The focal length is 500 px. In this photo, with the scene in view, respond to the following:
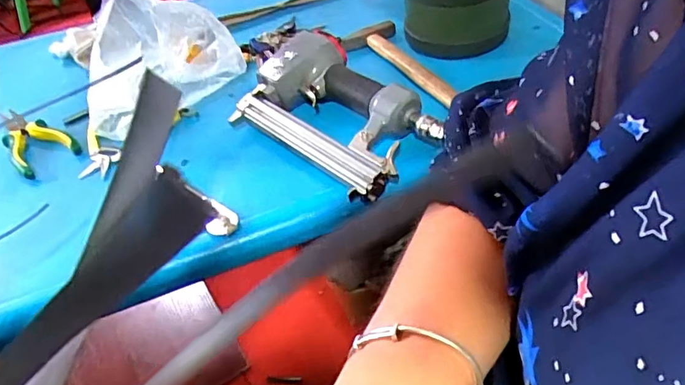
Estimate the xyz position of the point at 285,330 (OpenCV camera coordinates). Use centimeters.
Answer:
(-11.1, 26.9, 98.2)

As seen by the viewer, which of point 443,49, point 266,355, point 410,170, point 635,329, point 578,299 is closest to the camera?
point 635,329

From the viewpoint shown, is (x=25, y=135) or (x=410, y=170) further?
(x=25, y=135)

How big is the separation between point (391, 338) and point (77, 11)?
2724 millimetres

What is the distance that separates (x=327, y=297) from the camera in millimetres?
1024

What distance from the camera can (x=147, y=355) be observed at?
1002 millimetres

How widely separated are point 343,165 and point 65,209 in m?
0.31

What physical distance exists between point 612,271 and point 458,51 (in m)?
0.52

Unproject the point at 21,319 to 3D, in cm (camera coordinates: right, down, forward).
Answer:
(-29.4, 11.6, 47.0)

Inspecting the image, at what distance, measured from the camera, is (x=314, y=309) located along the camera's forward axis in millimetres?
1010

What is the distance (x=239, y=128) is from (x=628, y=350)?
50.1 cm

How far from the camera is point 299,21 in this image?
818 mm

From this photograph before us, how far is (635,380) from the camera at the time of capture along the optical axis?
0.18 m

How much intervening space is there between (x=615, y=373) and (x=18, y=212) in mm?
576

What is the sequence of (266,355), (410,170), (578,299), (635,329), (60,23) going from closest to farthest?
(635,329), (578,299), (410,170), (266,355), (60,23)

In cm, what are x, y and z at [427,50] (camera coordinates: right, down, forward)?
(11.9, -19.7, 68.2)

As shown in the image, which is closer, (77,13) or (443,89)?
(443,89)

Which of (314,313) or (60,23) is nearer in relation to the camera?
(314,313)

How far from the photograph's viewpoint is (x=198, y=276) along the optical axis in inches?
19.43

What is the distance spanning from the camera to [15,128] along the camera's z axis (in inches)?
25.08

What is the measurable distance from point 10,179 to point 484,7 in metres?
0.60

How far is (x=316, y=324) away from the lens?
99.3cm

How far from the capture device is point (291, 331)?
98.2 cm
